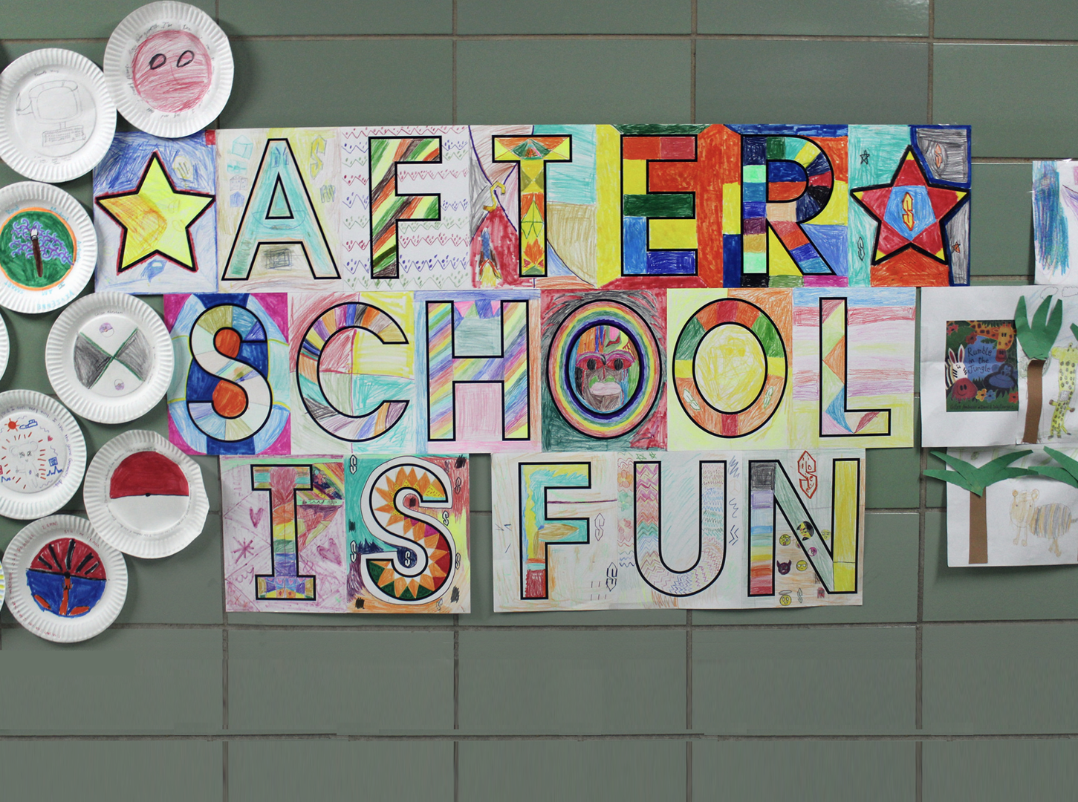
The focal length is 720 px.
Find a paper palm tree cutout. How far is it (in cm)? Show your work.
Pixel: (1036, 353)
Edge pixels: (1030, 442), (1046, 298)
Size in the image = sqrt((1046 - 1030)^2 + (442 - 298)^2) = 145 px
Physical size: about 25.6 cm
Depth = focal length * physical size / size in the image = 720 * 25.6 / 145 = 127.1 cm
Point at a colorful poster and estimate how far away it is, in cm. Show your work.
Pixel: (678, 530)
Edge pixels: (494, 534), (862, 527)
Size in the image = sqrt((862 - 494)^2 + (534 - 527)^2) = 368 px
Physical size: about 64.8 cm
Depth = focal length * physical size / size in the image = 720 * 64.8 / 368 = 126.8 cm
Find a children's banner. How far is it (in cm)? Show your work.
Pixel: (532, 207)
Edge pixels: (102, 214), (969, 207)
Size in the image = sqrt((969 - 102)^2 + (214 - 207)^2) = 867 px
Physical size: about 149.7 cm
Depth = focal length * physical size / size in the image = 720 * 149.7 / 867 = 124.3 cm
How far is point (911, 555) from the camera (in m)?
1.29
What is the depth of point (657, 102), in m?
1.25
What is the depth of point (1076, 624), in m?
1.30
